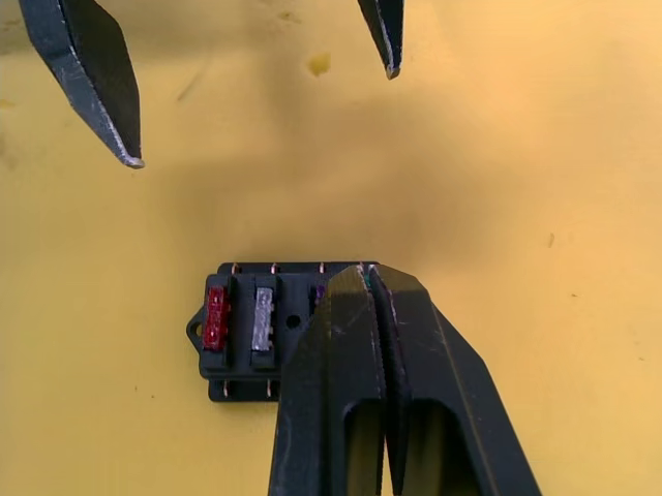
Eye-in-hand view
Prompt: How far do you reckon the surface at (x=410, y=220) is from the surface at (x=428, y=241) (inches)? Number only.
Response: 0.4

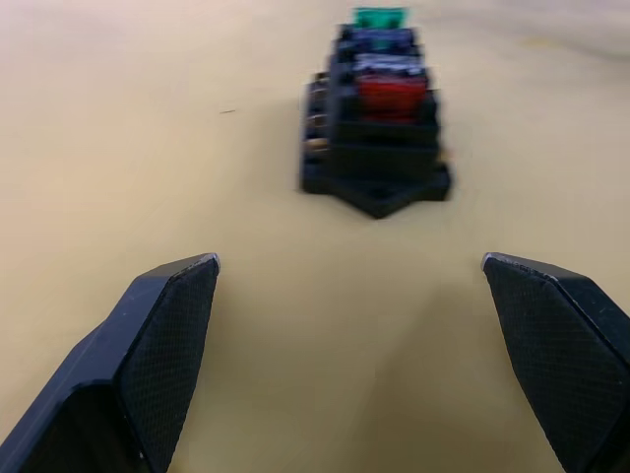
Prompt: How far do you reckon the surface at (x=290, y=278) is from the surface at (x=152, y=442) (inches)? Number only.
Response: 2.2

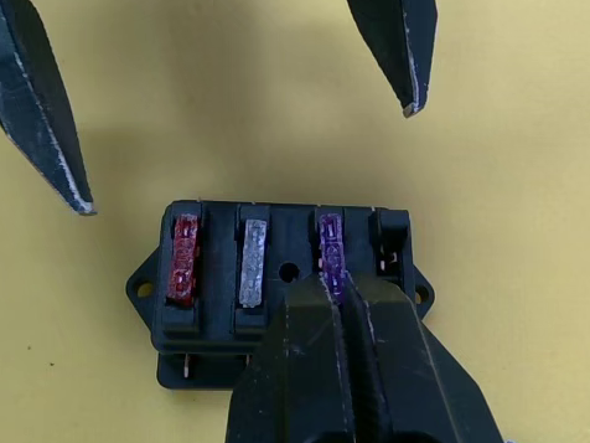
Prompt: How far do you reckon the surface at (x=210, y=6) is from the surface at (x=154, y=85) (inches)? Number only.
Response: 1.3

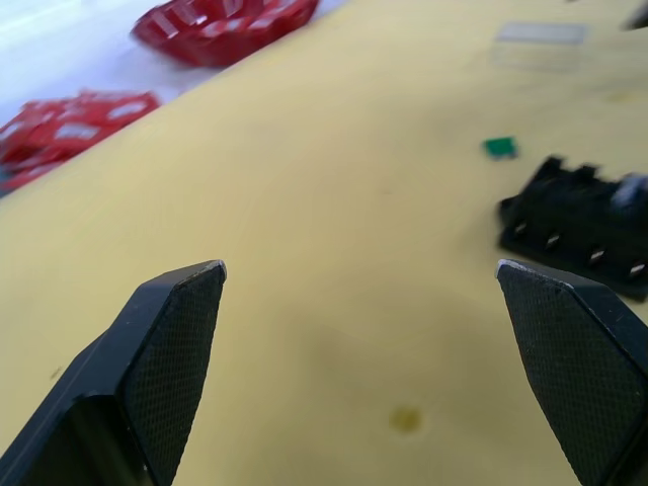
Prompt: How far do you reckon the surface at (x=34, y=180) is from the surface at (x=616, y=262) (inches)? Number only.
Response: 16.6

